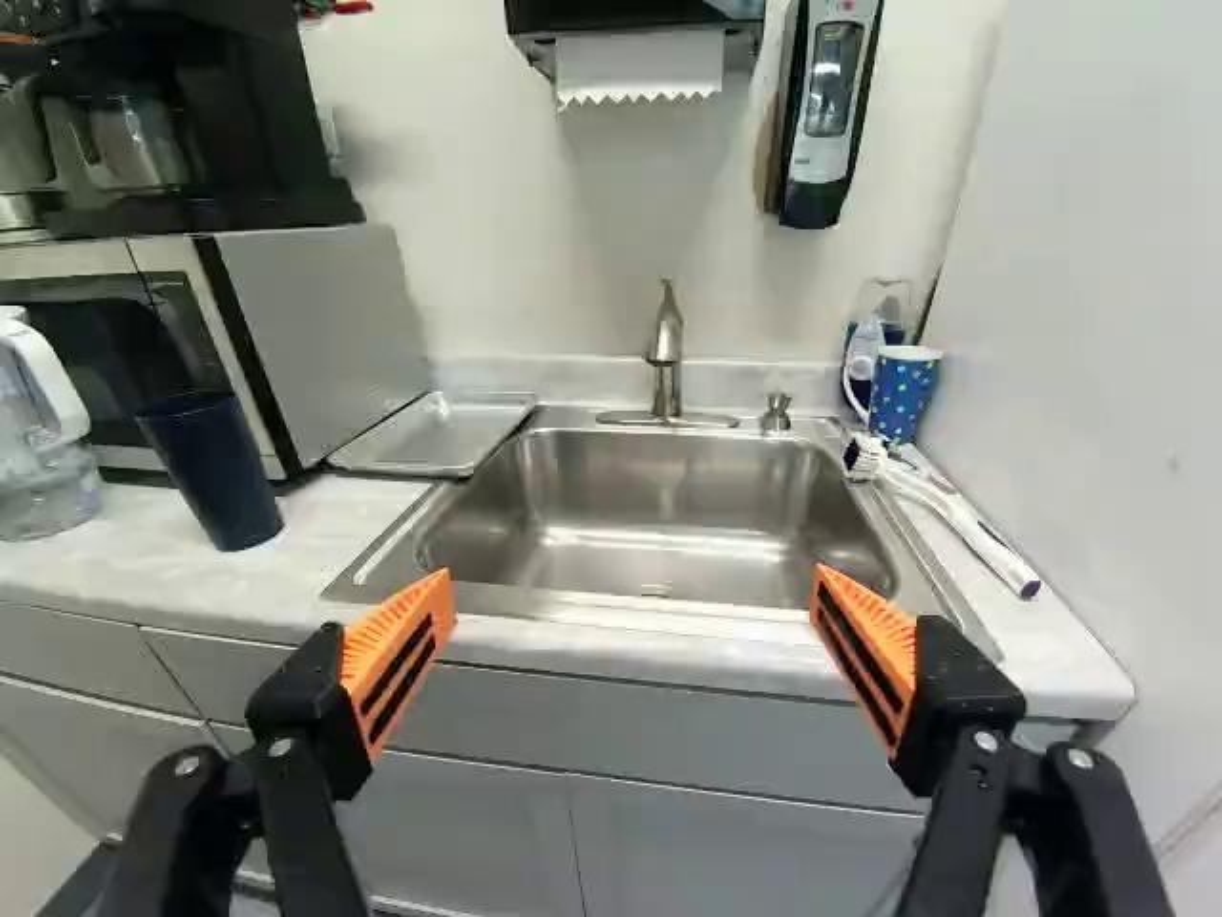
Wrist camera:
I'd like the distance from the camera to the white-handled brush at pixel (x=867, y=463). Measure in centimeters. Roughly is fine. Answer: Maybe 61 centimeters.
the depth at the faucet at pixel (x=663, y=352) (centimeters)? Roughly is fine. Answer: Close to 76 centimeters.
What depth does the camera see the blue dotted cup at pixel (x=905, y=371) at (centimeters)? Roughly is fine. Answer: 66 centimeters or so.
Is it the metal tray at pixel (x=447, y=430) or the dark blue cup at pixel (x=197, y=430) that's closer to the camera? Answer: The dark blue cup, it seems.
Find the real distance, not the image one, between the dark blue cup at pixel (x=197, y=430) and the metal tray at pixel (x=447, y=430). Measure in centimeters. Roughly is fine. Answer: roughly 38 centimeters
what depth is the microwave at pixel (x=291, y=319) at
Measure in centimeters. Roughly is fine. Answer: Somewhere near 58 centimeters.
